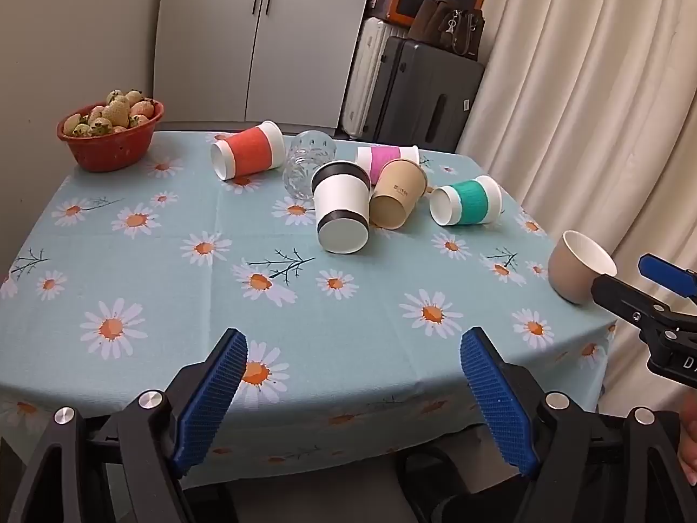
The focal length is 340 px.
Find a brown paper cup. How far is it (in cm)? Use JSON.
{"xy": [398, 201], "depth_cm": 39.7}
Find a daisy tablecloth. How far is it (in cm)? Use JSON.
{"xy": [203, 295], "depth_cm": 28.1}
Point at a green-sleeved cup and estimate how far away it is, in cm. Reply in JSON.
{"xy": [465, 201], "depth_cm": 43.8}
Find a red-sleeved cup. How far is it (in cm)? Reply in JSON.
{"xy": [247, 150], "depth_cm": 41.9}
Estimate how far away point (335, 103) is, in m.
1.66
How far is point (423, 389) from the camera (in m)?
0.27
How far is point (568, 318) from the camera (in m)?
0.37
